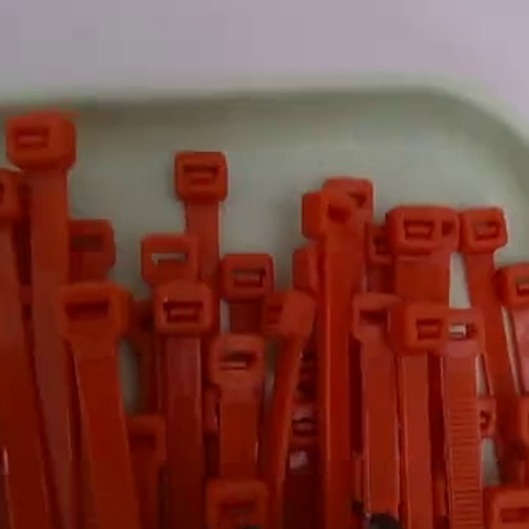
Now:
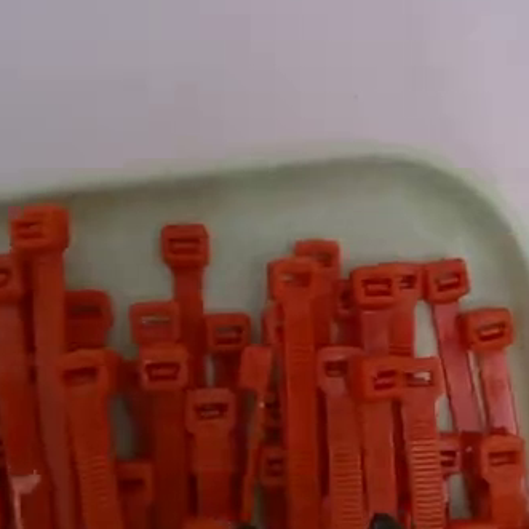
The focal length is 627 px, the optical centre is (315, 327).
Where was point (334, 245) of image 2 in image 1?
[367, 184]
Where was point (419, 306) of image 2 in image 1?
[453, 256]
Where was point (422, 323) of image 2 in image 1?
[456, 275]
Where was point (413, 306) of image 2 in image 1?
[449, 255]
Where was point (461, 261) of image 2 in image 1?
[498, 210]
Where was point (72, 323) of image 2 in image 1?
[73, 255]
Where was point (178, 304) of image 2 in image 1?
[196, 238]
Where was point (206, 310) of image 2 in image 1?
[224, 250]
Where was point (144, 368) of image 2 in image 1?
[162, 306]
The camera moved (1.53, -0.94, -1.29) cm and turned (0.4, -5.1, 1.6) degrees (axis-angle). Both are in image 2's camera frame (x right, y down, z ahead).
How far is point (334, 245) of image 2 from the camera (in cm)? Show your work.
Same point in image 1: (367, 184)
Lens distortion: small
Corrected for the turn = (367, 184) rotated by (-0.4, 5.1, -1.6) degrees = (420, 185)
Shift in x = 420 − 334 = 86 px
Pixels from centre = 420 − 315 = 105 px
Depth = (focal length × move right − pixels from centre × move ahead) / shift = (627 × 1.53 − 105 × (-1.29)) / 86 = (959.31 − (-135.45)) / 86 = 1094.76 / 86 = 12.7 cm
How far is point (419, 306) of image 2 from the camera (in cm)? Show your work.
Same point in image 1: (453, 256)
Lens distortion: small
Corrected for the turn = (453, 256) rotated by (-0.4, 5.1, -1.6) degrees = (511, 254)
Shift in x = 511 − 419 = 92 px
Pixels from centre = 511 − 315 = 196 px
Depth = (focal length × move right − pixels from centre × move ahead) / shift = (627 × 1.53 − 196 × (-1.29)) / 92 = (959.31 − (-252.84)) / 92 = 1212.15 / 92 = 13.2 cm
